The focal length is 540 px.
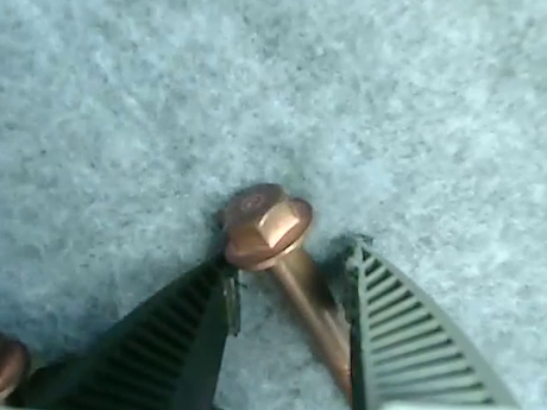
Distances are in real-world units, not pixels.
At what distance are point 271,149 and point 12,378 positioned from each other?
0.249ft

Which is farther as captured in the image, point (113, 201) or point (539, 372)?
point (539, 372)

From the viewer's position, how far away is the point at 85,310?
0.125 m

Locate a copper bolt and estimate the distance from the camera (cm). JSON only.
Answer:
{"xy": [275, 246], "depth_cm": 10.8}

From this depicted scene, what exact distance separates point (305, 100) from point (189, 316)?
5.0 cm

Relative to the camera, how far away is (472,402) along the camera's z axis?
8.0 centimetres

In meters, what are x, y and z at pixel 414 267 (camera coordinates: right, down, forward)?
(0.034, 0.015, 0.131)

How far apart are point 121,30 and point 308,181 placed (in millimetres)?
50

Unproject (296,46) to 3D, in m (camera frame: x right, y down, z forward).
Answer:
(0.005, -0.032, 0.107)

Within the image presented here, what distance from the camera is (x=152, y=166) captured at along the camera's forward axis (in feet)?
0.371

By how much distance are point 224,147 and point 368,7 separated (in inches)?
1.59

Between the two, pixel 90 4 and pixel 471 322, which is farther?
pixel 471 322

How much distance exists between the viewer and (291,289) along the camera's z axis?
0.120 m

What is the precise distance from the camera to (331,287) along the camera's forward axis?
0.129 metres

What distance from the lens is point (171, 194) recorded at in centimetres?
11.6

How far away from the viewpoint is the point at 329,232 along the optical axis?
0.407 feet

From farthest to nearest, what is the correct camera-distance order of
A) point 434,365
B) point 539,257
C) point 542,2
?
point 539,257 → point 542,2 → point 434,365

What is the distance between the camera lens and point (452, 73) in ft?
0.371
